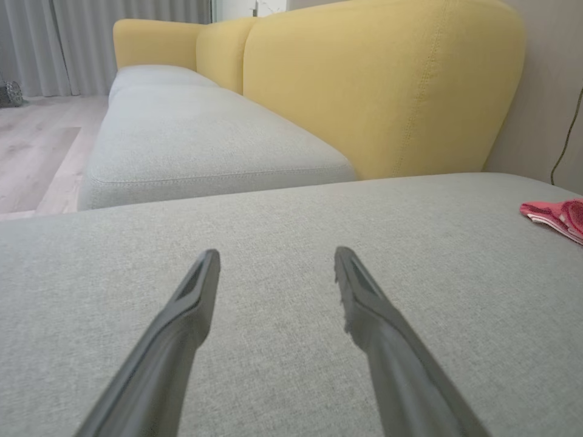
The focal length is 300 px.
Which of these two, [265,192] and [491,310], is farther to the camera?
[265,192]

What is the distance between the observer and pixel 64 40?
104.28 inches

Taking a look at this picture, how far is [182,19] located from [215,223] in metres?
3.539

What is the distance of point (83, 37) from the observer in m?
2.702

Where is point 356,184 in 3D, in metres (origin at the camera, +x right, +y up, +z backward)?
(0.097, 0.051, -0.456)

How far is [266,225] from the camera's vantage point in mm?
301

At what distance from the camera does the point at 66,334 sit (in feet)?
0.547

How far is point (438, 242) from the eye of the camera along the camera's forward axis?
0.979ft

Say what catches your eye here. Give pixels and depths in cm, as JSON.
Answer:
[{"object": "yellow backrest", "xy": [371, 91], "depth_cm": 67.3}]

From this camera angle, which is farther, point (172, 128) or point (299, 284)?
point (172, 128)

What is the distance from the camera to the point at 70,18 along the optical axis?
2596mm

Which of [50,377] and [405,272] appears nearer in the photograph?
[50,377]

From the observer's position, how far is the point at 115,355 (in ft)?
0.521

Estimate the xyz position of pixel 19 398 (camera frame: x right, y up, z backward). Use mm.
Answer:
(-137, -91, -132)

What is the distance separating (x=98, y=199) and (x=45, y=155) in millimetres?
1360

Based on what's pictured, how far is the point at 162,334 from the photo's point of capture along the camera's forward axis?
2.65 inches

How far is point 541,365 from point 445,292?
0.236ft

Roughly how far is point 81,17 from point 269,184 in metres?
3.328
